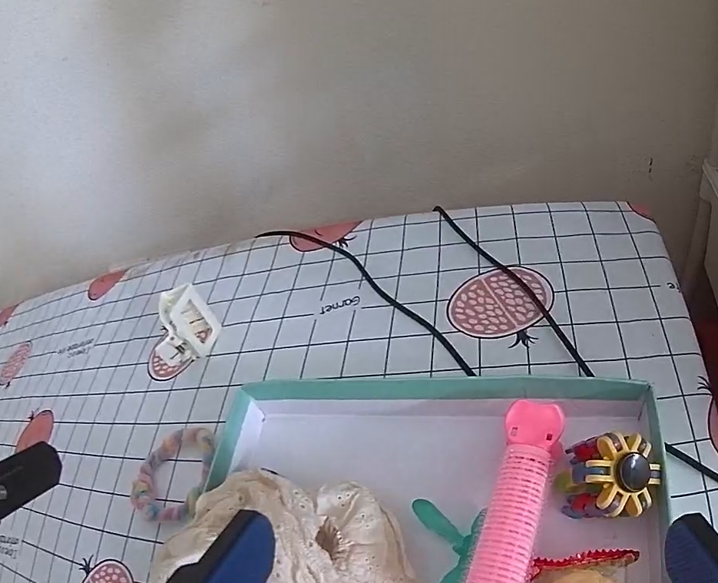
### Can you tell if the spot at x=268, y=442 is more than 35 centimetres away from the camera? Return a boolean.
false

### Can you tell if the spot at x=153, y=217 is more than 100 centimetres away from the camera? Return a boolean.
false

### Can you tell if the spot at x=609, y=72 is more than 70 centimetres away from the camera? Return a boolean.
false

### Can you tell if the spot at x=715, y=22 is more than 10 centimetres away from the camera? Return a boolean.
true

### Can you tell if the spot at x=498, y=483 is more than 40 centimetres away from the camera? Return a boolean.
false

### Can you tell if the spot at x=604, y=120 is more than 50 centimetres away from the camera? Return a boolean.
false

